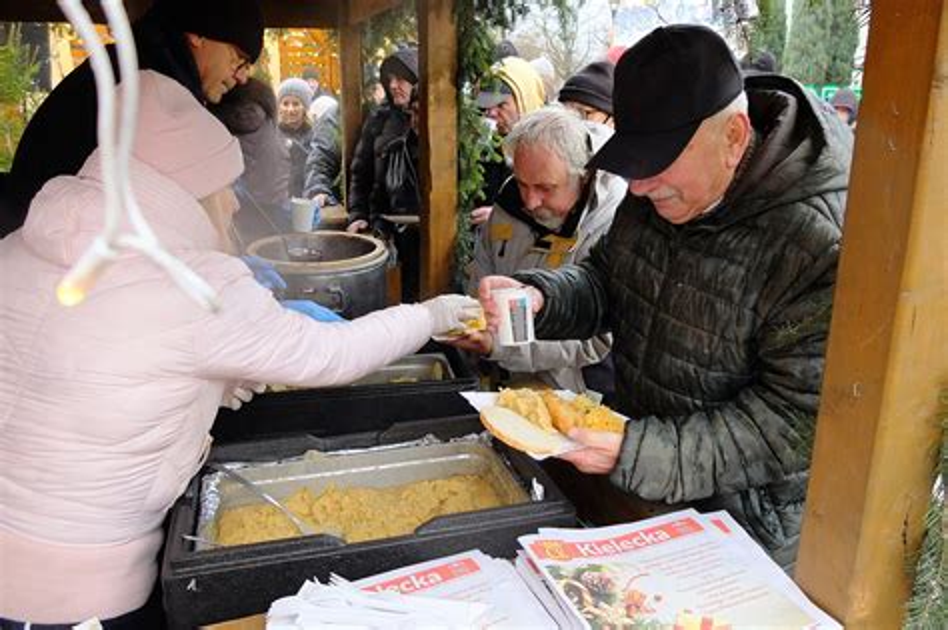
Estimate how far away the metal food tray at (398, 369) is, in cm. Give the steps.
Edges: (354, 382), (452, 376)
True span ≈ 31.0 cm
Span in the image = √((452 - 354)² + (382 - 376)²) = 98 px
Focal length ≈ 770 px
Depth = focal length × true span / span in the image = 770 × 31.0 / 98 = 243.6 cm
